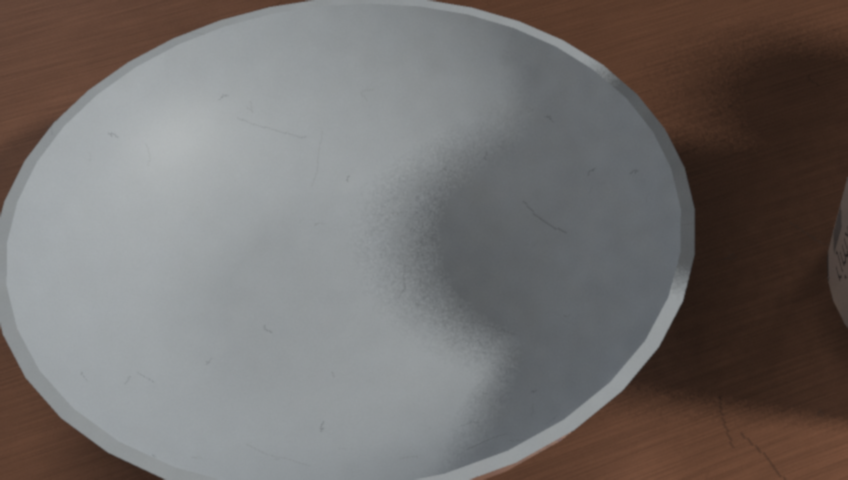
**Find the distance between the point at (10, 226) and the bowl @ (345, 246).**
8.1 cm.

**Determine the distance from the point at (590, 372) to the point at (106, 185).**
12.8 cm.

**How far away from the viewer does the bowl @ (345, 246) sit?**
33.0 cm.

